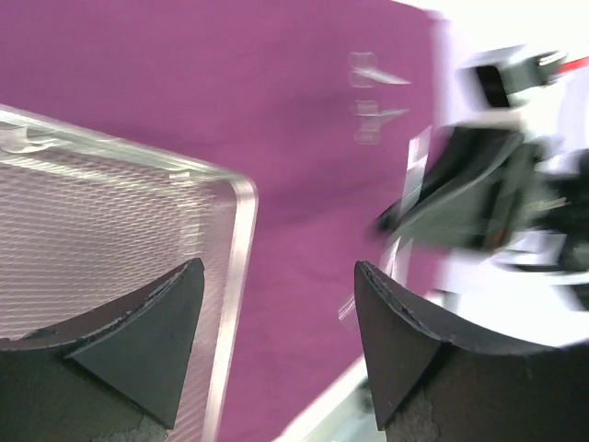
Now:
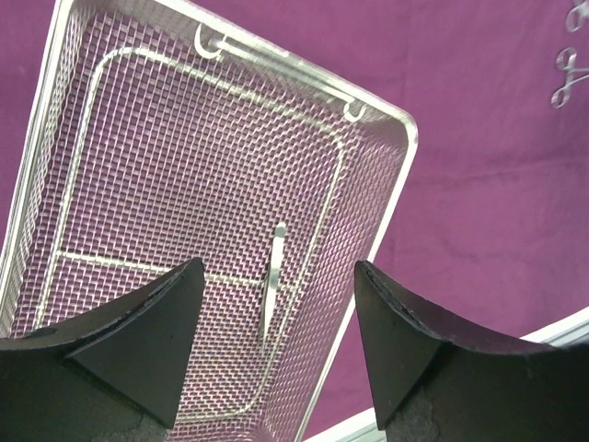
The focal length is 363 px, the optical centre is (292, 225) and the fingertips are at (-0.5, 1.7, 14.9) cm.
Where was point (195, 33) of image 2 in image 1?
[20, 133]
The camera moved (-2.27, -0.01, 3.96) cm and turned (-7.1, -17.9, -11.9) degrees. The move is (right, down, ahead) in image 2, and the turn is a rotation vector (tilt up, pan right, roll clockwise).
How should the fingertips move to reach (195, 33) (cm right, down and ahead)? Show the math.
In image 1: (20, 133)
Lens distortion: small
With the camera's turn undone = (20, 133) rotated by (7.1, 17.9, 11.9) degrees = (184, 63)
Parallax in y = 63 − 33 = 30 px
Pixels from centre = 63 − 225 = -162 px
Depth = (focal length × move down − pixels from centre × move ahead) ÷ parallax = (363 × (-0.01) − (-162) × 3.96) ÷ 30 = (-3.63 − (-641.52)) ÷ 30 = 637.89 ÷ 30 = 21.3 cm
Right of the camera ≈ -5.8 cm
Down from the camera ≈ -11.4 cm
Offset = (right, down, depth) − fingertips = (-5.8, -11.4, 21.3) − (-0.5, 1.7, 14.9) = (-5.3, -13.1, 6.4) cm
Between the fingers? no
